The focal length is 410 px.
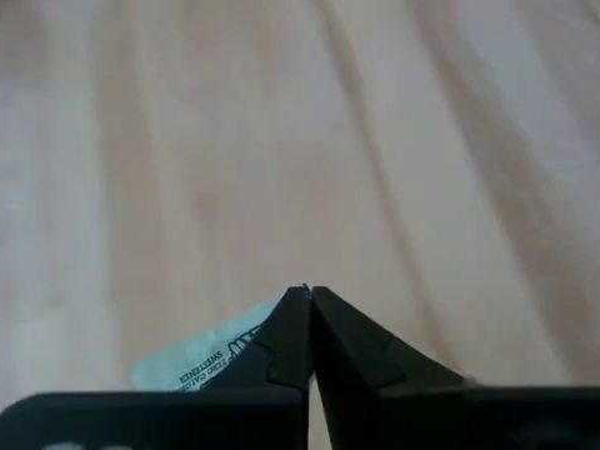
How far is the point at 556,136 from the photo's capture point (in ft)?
0.655

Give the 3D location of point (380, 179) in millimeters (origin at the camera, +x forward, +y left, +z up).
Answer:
(223, -43, 25)

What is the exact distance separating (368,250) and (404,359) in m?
0.151

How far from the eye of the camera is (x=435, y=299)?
20.1cm

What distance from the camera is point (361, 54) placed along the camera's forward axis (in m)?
0.245

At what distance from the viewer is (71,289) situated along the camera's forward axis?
0.282 meters

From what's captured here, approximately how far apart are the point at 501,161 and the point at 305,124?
108 mm

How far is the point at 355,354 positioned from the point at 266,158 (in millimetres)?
195

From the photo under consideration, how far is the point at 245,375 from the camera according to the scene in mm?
61

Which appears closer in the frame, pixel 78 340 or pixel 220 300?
pixel 220 300

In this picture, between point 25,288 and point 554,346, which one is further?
point 25,288

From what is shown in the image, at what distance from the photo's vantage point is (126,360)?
0.826 feet

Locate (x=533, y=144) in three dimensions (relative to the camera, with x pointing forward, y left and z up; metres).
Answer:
(0.202, -0.111, 0.039)

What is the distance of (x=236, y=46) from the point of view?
0.917ft

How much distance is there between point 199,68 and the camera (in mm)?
287

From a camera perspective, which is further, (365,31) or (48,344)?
(48,344)

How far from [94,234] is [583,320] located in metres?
0.294

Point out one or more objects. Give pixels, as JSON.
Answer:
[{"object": "pale mint-green packet", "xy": [204, 363]}]
